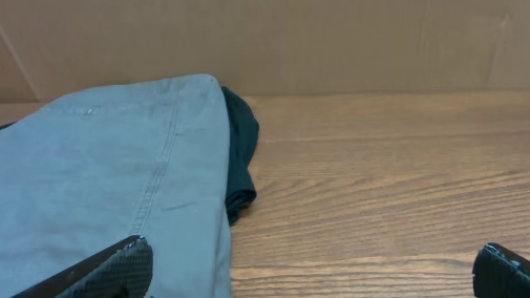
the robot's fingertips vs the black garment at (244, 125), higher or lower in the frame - Lower
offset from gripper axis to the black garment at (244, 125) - Left 10 centimetres and down 12 centimetres
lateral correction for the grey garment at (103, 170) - Left
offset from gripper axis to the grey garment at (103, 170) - Left 23 centimetres and down 12 centimetres
